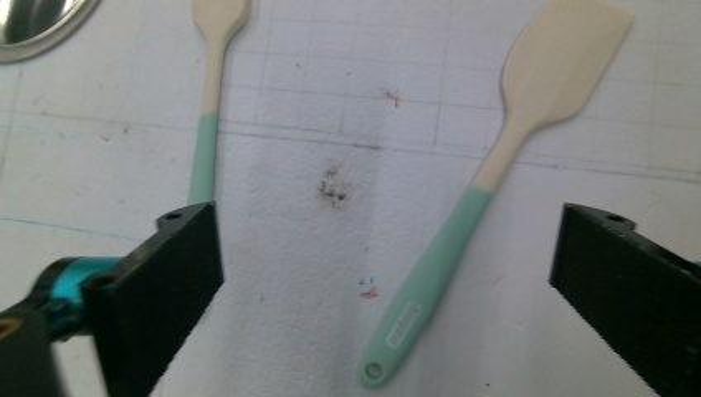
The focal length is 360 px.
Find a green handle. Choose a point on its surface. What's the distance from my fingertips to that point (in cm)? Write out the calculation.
Where the fingertips would meet: at (381, 221), depth ≈ 11.4 cm
Green handle: at (417, 298), depth ≈ 17.2 cm
Ahead = object depth − fingertip depth = 17.2 − 11.4 = 5.8 cm
Right of the fingertips ≈ 2.2 cm
Down from the fingertips ≈ 4.1 cm
Total distance = √(ahead² + right² + down²) = √(5.8² + 2.2² + 4.1²) = 7.4 cm
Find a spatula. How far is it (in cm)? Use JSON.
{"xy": [566, 45], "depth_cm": 17.1}
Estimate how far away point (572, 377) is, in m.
0.16
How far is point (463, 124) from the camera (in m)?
0.17
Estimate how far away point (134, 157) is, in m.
0.20
